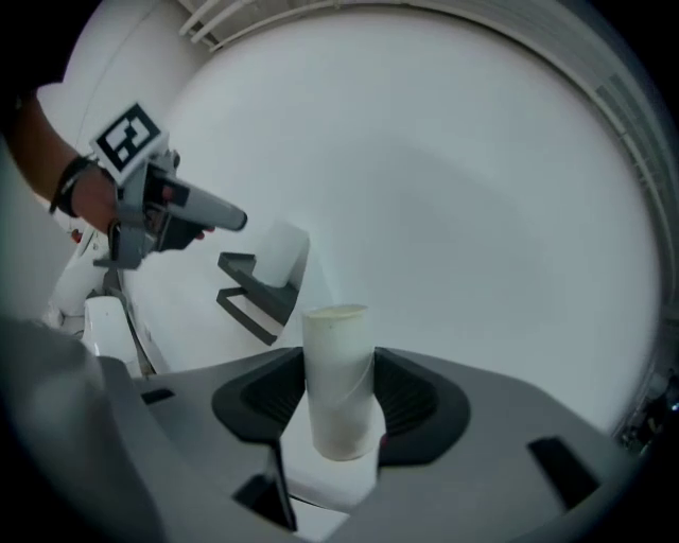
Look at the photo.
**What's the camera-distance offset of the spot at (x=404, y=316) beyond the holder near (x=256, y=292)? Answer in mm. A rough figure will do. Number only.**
36

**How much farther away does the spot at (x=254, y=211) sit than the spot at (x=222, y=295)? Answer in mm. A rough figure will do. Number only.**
68

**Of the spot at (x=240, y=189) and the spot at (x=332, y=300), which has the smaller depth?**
spot at (x=332, y=300)

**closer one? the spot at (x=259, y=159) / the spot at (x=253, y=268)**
spot at (x=253, y=268)

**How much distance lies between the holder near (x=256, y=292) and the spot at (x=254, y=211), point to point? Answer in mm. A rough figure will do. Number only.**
194

